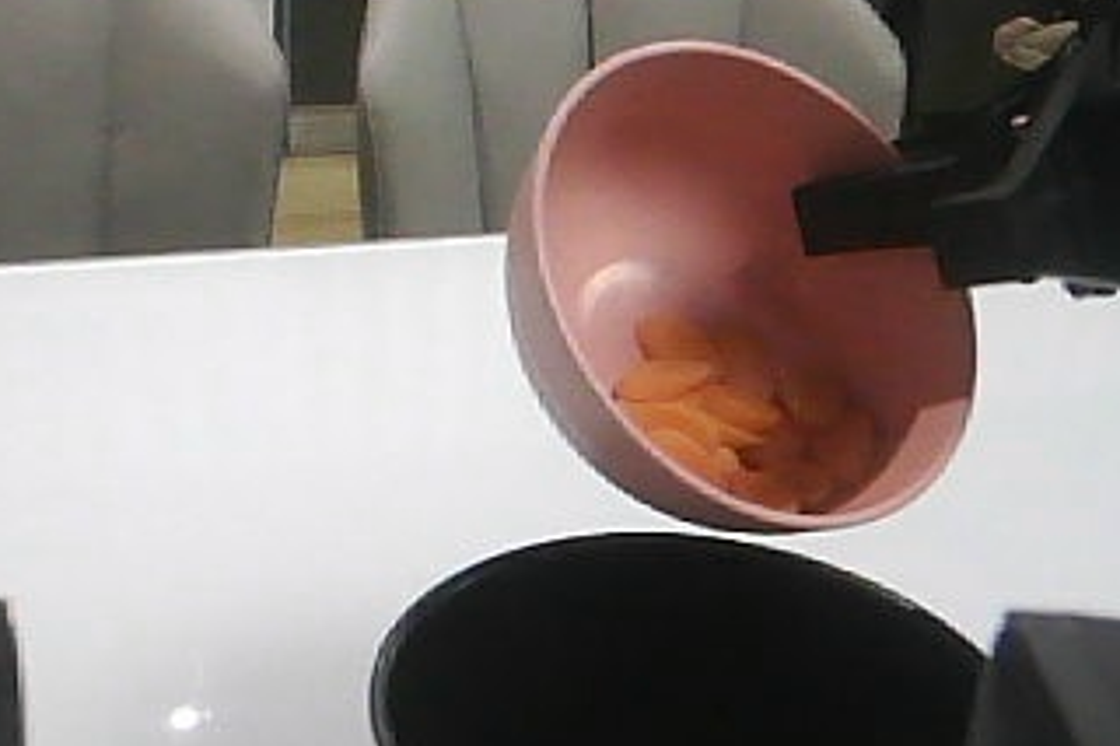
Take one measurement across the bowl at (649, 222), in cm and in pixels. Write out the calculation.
True size ≈ 12.9 cm
Opposite edges: (610, 61), (840, 522)
Size in pixels = √((840 - 610)² + (522 - 61)²) = 515 px
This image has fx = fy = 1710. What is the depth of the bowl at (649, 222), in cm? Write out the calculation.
Depth = focal length · true size / size in pixels = 1710 · 12.9 / 515 = 42.8 cm
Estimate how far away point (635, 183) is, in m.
0.469
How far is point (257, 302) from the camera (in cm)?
89.5
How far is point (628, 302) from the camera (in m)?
0.468
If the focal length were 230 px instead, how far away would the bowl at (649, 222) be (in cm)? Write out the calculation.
Depth = focal length · true size / size in pixels = 230 · 12.9 / 515 = 5.8 cm
